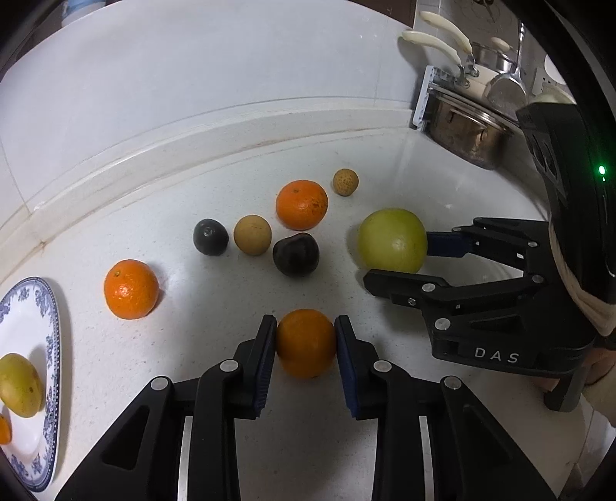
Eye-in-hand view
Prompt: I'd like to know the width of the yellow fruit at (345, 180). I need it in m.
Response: roughly 0.025 metres

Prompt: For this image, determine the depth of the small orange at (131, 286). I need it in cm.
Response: That's 11.4 centimetres.

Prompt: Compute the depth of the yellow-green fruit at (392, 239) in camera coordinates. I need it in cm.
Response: Depth: 13.5 centimetres.

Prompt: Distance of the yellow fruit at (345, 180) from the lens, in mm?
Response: The depth is 216 millimetres.

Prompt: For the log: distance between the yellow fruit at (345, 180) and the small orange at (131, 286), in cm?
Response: The distance is about 19.9 centimetres.

